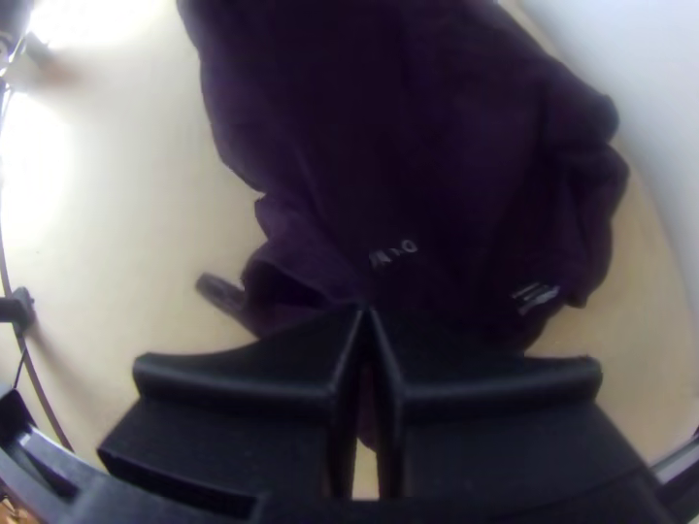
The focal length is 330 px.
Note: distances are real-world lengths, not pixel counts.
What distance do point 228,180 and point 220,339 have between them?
13.3cm

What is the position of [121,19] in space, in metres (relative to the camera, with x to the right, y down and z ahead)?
(-0.318, -0.308, 0.278)

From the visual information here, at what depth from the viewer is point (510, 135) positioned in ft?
0.833

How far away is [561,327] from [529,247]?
91mm

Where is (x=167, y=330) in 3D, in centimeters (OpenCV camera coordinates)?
(-15.4, 6.2, 25.0)

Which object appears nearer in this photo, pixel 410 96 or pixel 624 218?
pixel 410 96

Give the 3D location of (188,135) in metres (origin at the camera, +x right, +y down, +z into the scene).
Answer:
(-0.152, -0.113, 0.269)

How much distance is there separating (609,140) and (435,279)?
0.259 metres

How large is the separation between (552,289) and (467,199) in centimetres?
11.8

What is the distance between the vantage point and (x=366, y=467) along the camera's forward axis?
24.8cm

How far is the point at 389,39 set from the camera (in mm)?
253

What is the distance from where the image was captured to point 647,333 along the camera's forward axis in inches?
11.14

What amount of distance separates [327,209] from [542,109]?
9.31 inches

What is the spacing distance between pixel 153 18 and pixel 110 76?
95mm

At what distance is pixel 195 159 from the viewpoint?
0.877 feet

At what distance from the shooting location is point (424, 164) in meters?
0.246

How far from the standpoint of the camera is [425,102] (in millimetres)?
252

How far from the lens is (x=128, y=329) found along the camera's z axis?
247 millimetres

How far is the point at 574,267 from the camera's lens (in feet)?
0.816

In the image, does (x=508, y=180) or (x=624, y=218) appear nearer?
(x=508, y=180)
